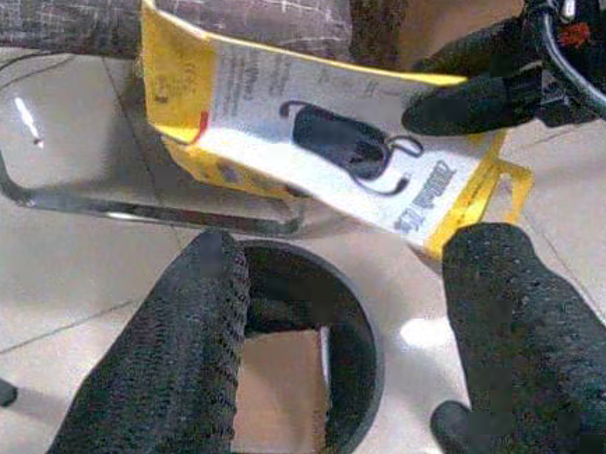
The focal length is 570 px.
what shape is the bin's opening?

Round

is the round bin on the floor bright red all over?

No, it's black.

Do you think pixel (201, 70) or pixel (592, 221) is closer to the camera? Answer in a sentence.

Of pixel (201, 70) and pixel (592, 221), the lower depth value goes to pixel (201, 70).

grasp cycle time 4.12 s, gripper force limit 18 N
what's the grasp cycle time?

The grasp cycle time is 4.12 s.

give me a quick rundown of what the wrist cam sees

A yellow and white package with a dark device pictured on it is held up by a black-gloved or black mechanical hand at the top right. Below it, a round black bin with a brown piece inside sits on a pale tiled floor, between two dark textured gripper fingers. A metal tube runs along the floor on the left.

